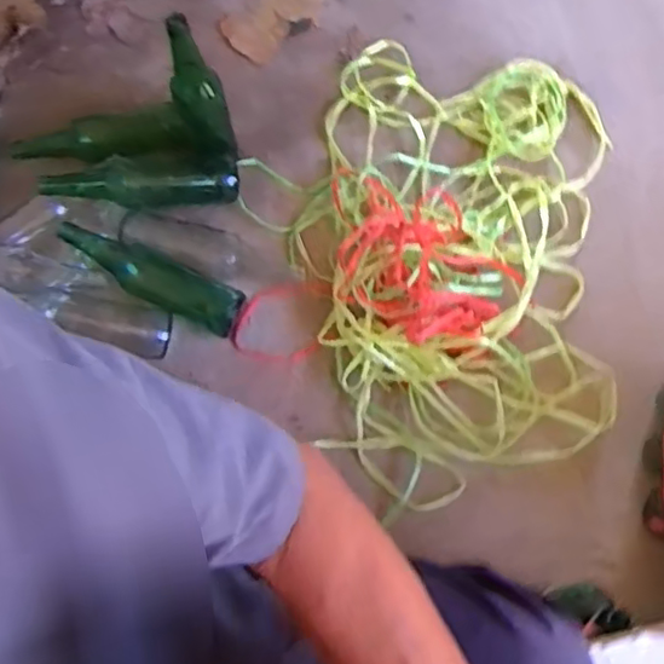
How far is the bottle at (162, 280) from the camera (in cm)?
97.9
